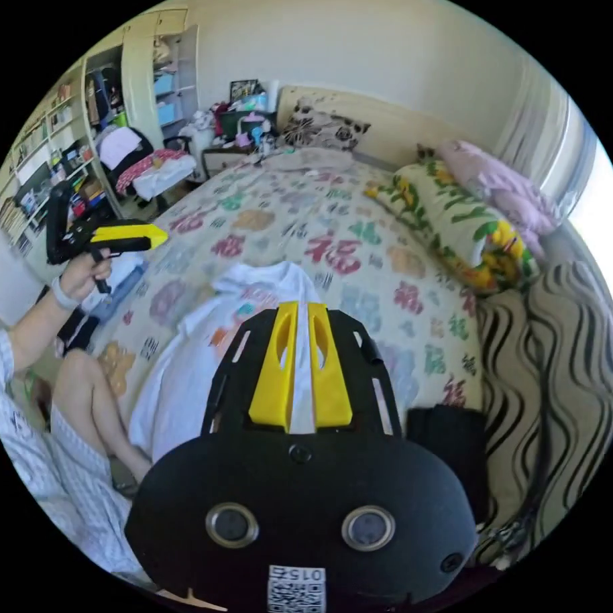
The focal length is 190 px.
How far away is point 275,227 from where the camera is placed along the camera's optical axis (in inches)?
26.65

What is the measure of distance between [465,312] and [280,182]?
3.571 feet

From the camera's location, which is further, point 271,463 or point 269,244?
point 269,244

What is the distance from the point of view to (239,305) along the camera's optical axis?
490 mm

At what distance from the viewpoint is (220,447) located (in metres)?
0.04

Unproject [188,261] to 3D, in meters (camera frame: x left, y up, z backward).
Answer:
(0.401, 0.153, -0.561)

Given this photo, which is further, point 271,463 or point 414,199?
point 414,199

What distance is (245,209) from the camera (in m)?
0.74

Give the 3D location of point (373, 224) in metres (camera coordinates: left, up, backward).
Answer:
(-0.297, 0.363, -0.760)

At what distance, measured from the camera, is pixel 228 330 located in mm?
448

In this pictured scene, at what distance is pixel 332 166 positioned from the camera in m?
1.03

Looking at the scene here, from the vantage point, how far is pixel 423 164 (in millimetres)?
788

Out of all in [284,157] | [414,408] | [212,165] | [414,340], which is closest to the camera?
[414,408]

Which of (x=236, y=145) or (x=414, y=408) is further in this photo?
(x=236, y=145)

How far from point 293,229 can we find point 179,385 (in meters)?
0.62

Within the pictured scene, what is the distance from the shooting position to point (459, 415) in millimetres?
327

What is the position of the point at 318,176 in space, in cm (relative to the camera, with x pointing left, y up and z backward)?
(-7.6, 78.4, -98.8)

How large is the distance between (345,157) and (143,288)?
4.600ft

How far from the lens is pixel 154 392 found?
34.5cm

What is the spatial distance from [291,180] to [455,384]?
1200 mm

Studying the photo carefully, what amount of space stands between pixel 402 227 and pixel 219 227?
0.81m

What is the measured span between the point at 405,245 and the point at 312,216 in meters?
0.41

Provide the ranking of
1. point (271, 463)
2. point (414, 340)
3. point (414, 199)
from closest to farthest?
point (271, 463)
point (414, 340)
point (414, 199)
